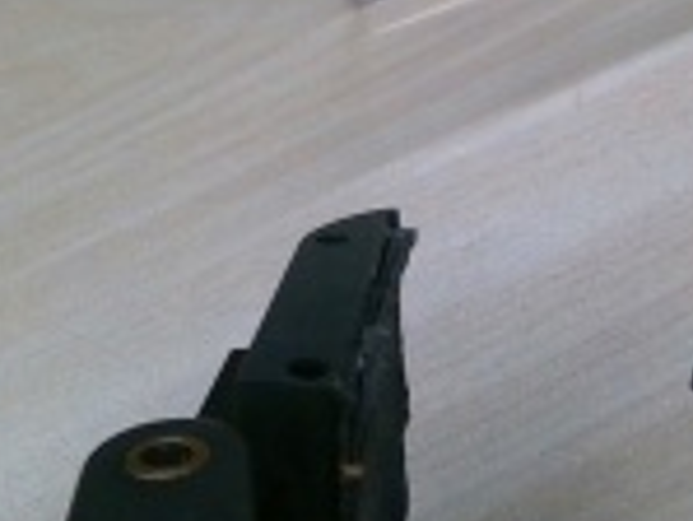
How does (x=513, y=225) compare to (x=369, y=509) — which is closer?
(x=369, y=509)

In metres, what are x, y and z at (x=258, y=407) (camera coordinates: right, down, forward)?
(-0.006, 0.011, 0.076)

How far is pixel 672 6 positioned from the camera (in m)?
0.177

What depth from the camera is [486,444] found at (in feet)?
0.459

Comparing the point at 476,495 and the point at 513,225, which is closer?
the point at 476,495

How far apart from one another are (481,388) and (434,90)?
5.5 centimetres

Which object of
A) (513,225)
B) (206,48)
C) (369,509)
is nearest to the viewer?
(369,509)

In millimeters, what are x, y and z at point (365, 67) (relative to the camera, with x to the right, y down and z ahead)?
(4, -33, 176)

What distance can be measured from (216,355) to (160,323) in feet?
0.034

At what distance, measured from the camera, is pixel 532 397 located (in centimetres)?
14.3

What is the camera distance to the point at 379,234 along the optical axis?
101 millimetres

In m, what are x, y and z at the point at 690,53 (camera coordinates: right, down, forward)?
(0.061, -0.037, 0.172)

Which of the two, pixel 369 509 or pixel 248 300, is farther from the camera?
pixel 248 300

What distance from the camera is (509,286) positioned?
15.2 cm

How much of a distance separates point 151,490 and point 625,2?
0.141 meters

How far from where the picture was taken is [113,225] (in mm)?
164

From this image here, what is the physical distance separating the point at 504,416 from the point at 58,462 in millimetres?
62

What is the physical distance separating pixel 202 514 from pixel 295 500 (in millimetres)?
11

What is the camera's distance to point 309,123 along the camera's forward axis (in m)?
0.171

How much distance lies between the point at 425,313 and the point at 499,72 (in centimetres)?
4.8

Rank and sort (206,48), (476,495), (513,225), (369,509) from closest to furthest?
(369,509), (476,495), (513,225), (206,48)

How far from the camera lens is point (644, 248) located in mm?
153

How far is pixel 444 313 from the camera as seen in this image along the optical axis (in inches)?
5.93
